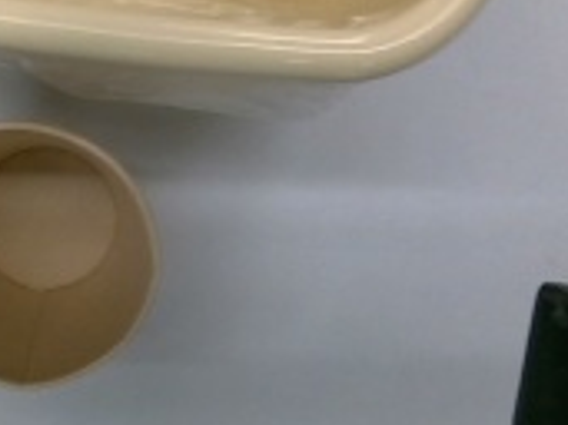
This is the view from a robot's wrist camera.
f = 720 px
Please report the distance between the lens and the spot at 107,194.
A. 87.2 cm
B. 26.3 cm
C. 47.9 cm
B
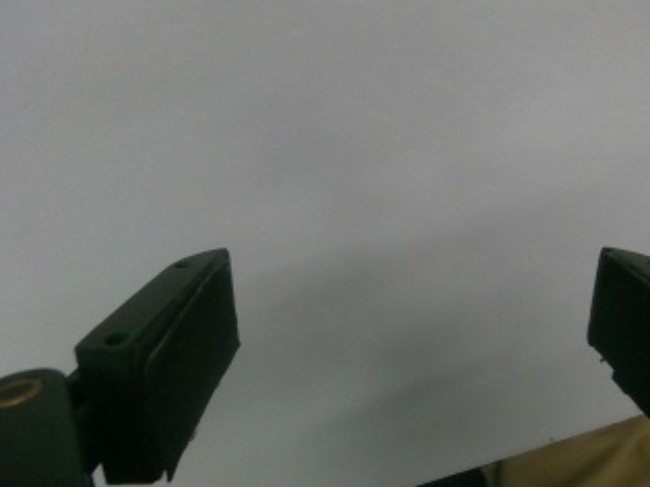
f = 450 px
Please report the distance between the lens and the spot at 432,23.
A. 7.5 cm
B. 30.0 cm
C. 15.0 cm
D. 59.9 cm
C
